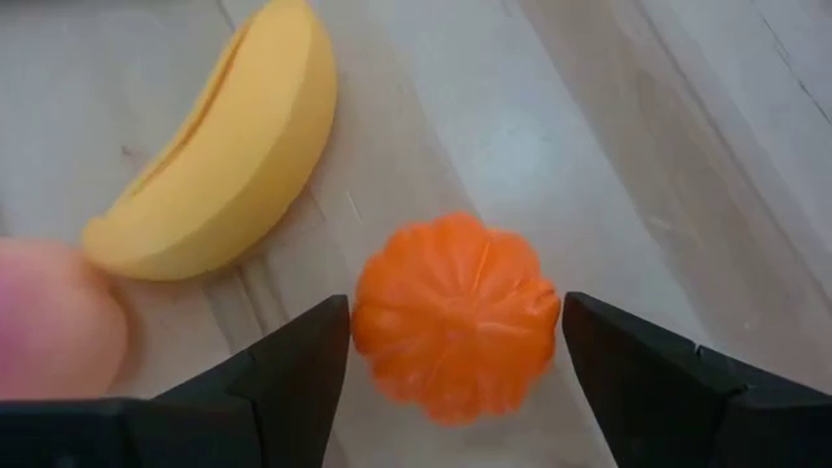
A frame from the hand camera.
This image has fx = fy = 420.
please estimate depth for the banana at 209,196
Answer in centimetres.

10.4 centimetres

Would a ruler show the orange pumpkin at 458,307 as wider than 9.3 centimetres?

no

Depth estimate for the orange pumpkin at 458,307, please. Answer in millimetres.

94 millimetres

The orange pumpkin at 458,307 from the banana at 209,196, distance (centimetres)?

6.6 centimetres

